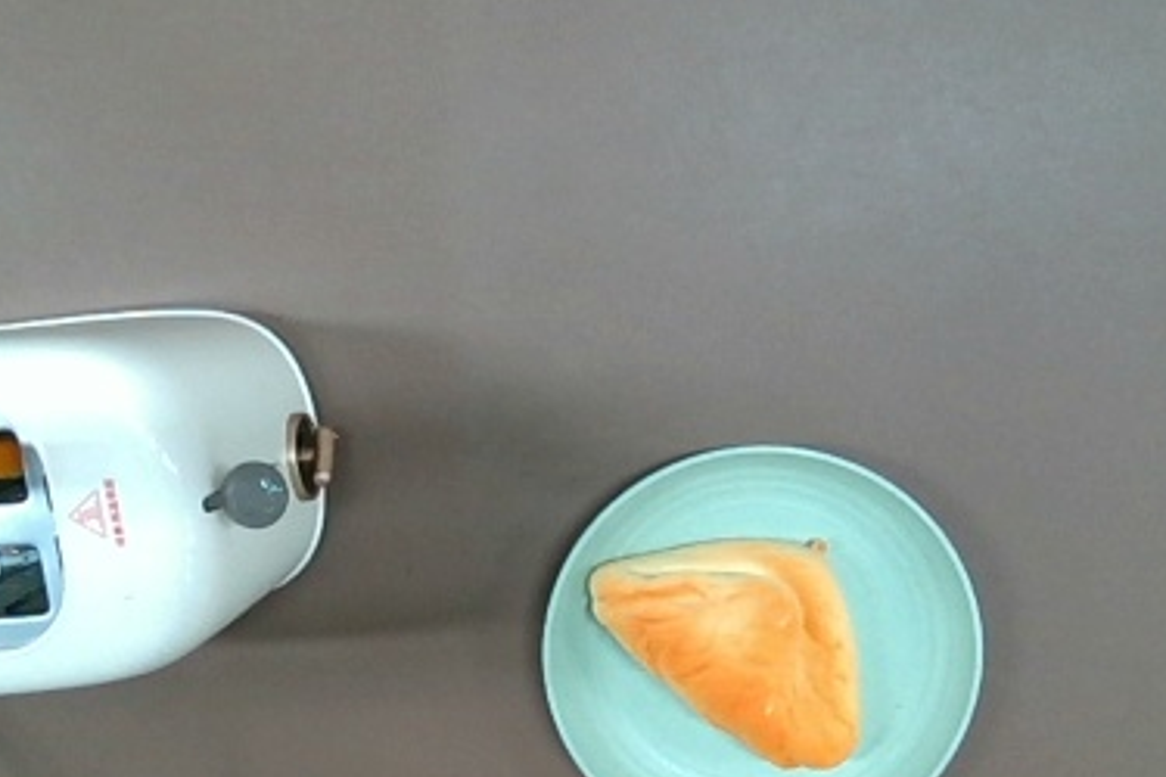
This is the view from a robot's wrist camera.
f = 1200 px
[request] Which 3D move takes the green plate located at 903,697 to the pastry located at 735,644, stated as camera left/right, up/down and forward/back distances? Report lengths in inches.
[reply] left: 3.3; up: 1.1; back: 1.5
[request] Is the pastry narrower than 5.2 inches or not? True or false?
[reply] true
